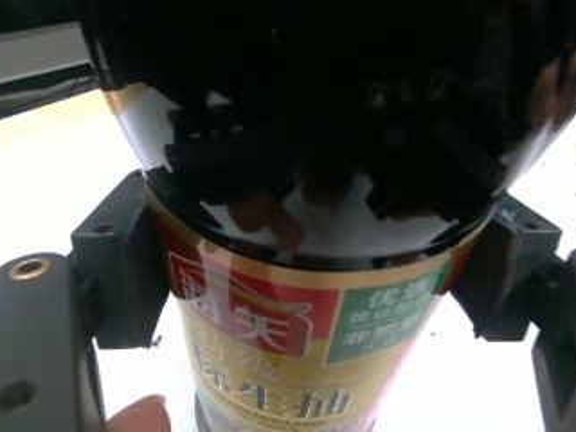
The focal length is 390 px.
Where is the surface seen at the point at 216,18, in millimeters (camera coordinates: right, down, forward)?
(-8, -22, 44)

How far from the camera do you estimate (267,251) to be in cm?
6.6

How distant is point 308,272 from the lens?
0.221 ft

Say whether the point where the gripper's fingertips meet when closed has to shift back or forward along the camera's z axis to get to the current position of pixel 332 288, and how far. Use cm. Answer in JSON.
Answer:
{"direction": "back", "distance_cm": 3.9}

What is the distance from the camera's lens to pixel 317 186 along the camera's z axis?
0.056m

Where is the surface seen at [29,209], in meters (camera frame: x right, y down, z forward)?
(-0.187, -0.005, 0.277)

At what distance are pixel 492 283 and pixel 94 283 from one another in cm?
8.4

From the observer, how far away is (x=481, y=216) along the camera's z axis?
7.0 cm

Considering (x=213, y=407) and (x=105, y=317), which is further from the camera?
(x=213, y=407)

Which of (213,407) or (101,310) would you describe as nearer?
(101,310)

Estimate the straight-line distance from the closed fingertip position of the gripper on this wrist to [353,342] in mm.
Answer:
43

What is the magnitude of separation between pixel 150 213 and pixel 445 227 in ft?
0.202

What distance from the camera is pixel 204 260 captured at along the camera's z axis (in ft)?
0.236

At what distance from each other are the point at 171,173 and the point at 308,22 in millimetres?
31

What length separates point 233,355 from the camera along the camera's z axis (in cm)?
8.6

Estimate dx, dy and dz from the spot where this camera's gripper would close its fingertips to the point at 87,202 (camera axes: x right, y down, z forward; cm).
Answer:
(-17.2, -0.7, 21.7)

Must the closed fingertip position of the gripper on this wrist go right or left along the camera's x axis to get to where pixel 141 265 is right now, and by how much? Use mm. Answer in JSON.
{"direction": "left", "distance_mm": 34}

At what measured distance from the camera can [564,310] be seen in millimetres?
75

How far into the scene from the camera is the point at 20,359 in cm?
5.5

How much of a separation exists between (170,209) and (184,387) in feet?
0.580

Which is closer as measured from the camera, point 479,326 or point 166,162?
point 166,162

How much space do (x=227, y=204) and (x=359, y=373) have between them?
5.2cm

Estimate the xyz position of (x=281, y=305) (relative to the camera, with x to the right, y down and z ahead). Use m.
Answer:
(-0.001, 0.017, 0.073)

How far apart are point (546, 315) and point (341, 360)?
0.139 feet

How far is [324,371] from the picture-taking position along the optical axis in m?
0.085
